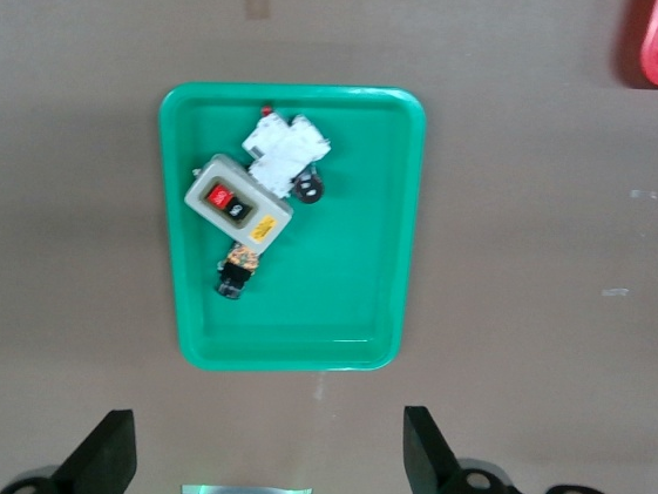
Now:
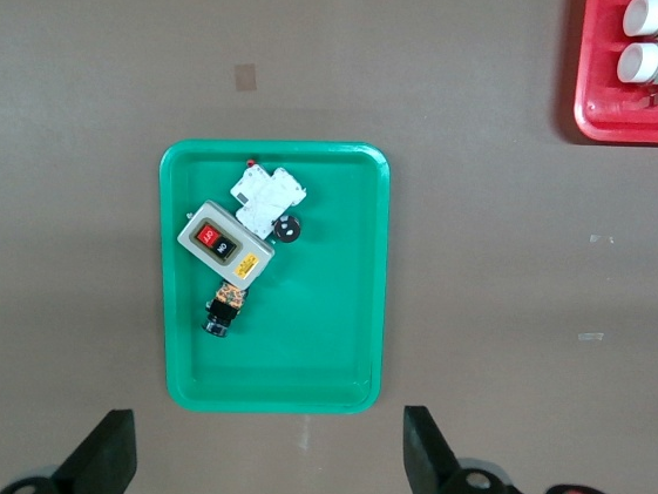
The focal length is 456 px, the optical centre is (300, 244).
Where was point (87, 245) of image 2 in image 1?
[81, 202]
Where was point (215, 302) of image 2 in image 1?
[227, 264]
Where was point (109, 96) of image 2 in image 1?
[92, 25]
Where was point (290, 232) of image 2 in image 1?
[312, 193]
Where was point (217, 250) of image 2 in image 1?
[230, 212]
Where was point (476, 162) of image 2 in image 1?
[520, 108]
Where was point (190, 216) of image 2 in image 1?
[198, 173]
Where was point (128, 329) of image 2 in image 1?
[133, 289]
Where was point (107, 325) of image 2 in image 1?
[110, 285]
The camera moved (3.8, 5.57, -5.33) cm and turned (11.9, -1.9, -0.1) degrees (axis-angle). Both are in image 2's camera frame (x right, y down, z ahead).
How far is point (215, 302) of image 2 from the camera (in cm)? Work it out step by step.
Same point in image 1: (227, 264)
Lens distortion: small
Without the rotation = (227, 264) rotated by (-11.9, 1.9, 0.1) degrees = (240, 361)
Shift in y = 361 - 302 = 59 px
Pixels from centre = 361 - 244 = 117 px
Depth = (focal length * move down - pixels from centre * move ahead) / shift = (456 * 5.57 - 117 * (-5.33)) / 59 = (2539.92 - (-623.61)) / 59 = 3163.53 / 59 = 53.6 cm
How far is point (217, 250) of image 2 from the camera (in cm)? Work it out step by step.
Same point in image 1: (230, 212)
Lens distortion: small
Without the rotation = (230, 212) rotated by (-11.9, 1.9, 0.1) degrees = (245, 307)
Shift in y = 307 - 250 = 57 px
Pixels from centre = 307 - 244 = 63 px
Depth = (focal length * move down - pixels from centre * move ahead) / shift = (456 * 5.57 - 63 * (-5.33)) / 57 = (2539.92 - (-335.79)) / 57 = 2875.71 / 57 = 50.5 cm
